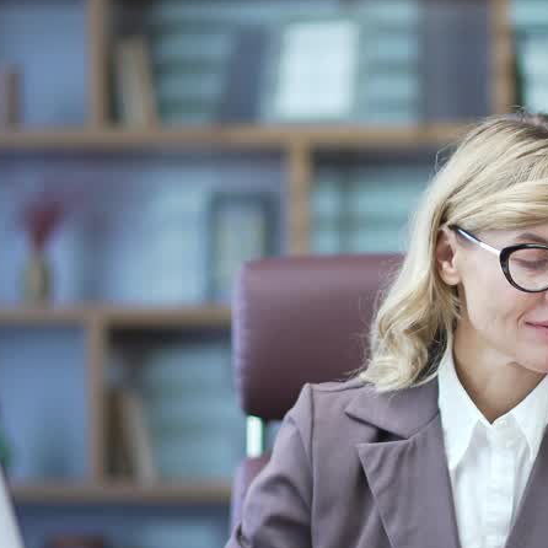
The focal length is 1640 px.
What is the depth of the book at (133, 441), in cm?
357.4
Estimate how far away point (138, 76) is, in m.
3.539
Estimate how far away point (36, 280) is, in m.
3.582
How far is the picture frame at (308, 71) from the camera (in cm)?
360.9
